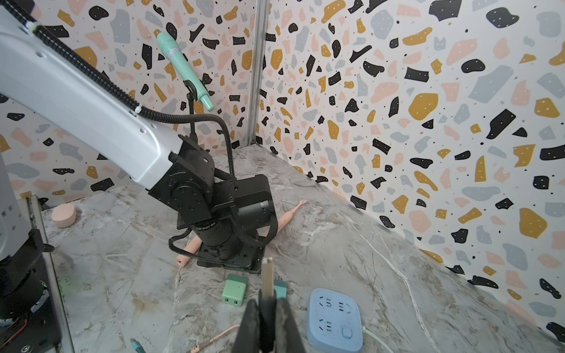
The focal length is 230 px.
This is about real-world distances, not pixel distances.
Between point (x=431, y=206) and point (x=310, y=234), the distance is 13 in.
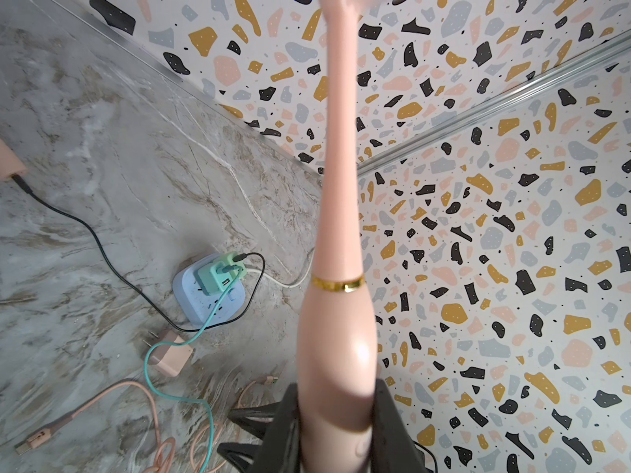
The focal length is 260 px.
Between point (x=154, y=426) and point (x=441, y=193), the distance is 32 in.
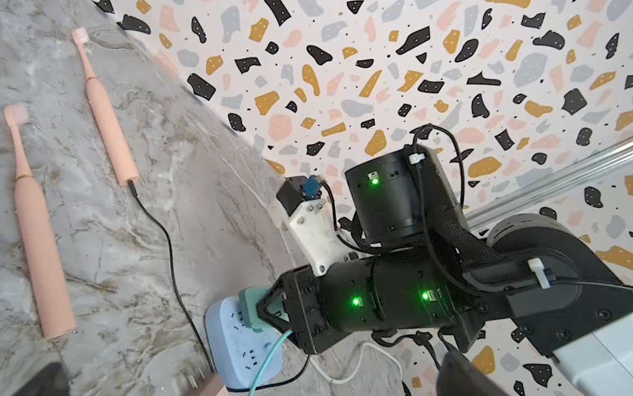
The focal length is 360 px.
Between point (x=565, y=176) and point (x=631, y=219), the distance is 5 in.
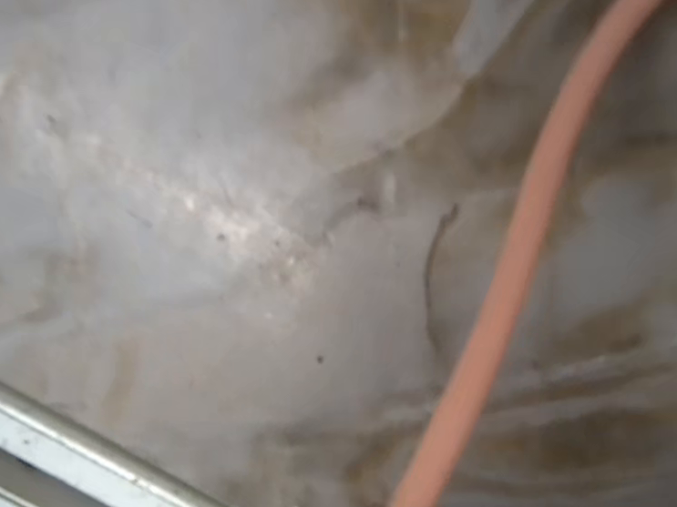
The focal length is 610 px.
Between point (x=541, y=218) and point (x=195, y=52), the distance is 2 in.
